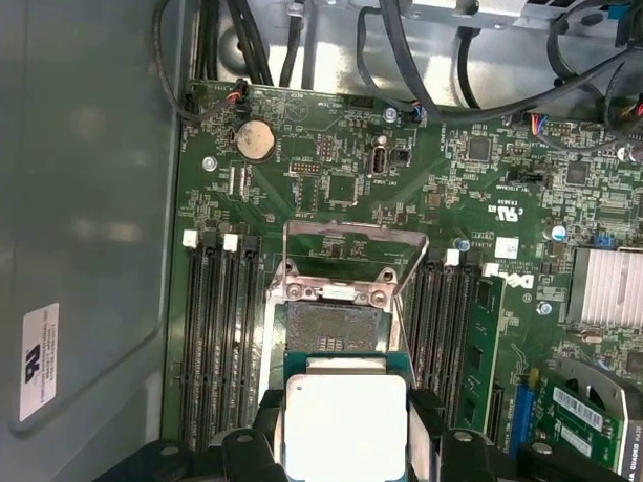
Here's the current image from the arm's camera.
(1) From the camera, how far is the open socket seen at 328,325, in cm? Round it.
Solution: 23 cm.
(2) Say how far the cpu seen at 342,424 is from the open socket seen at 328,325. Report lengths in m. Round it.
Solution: 0.09 m.
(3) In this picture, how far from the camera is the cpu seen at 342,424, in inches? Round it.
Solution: 6 in.
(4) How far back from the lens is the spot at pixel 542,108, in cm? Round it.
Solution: 24 cm.
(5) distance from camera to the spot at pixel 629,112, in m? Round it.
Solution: 0.23 m.
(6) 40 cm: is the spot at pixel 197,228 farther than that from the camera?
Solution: No.
